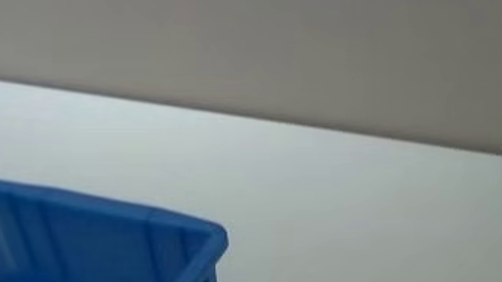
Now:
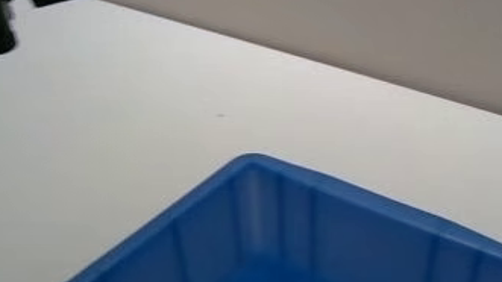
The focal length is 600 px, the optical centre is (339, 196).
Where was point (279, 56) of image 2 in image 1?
[49, 93]
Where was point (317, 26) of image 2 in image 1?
[80, 60]
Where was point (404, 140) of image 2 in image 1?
[163, 152]
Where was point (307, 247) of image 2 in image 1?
[52, 257]
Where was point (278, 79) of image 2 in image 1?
[46, 115]
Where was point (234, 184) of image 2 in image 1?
out of view
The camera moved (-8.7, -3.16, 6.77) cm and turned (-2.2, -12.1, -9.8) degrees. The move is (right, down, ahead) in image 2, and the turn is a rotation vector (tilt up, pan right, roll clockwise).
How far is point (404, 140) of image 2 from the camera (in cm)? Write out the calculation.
In image 1: (163, 152)
Lens distortion: small
With the camera's turn undone = (163, 152) rotated by (2.2, 12.1, 9.8) degrees = (305, 113)
Disparity in x = 305 - 404 = -99 px
Pixels from centre = 305 - 339 = -34 px
Depth = (focal length · move right - pixels from centre · move ahead) / disparity = (600 · (-8.7) - (-34) · 6.77) / (-99) = (-5220 - (-230.18)) / (-99) = -4989.82 / (-99) = 50.4 cm
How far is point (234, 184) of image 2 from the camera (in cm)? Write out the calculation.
In image 1: out of view, so can't triangulate
Depth by eye ≈ 34.1 cm
